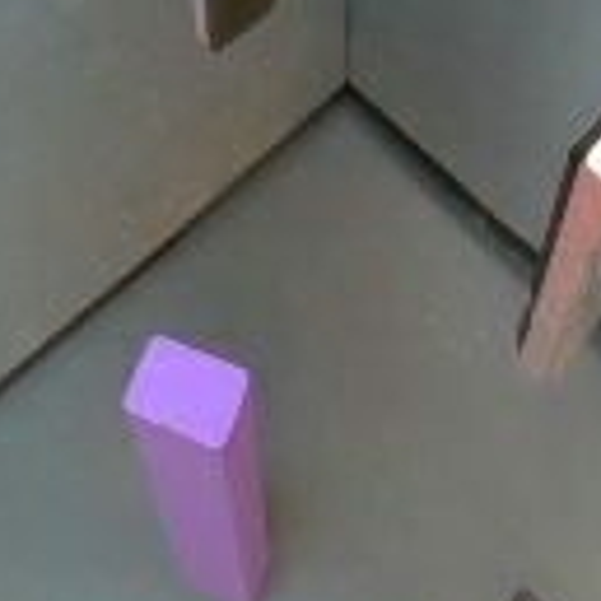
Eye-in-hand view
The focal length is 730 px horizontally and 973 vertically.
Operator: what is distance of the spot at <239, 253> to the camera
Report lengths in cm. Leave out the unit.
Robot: 36.7
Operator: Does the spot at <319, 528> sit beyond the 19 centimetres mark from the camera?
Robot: Yes
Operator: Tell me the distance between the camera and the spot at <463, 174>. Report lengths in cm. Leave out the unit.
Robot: 37.3
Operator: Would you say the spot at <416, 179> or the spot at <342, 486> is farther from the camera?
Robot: spot at <416, 179>
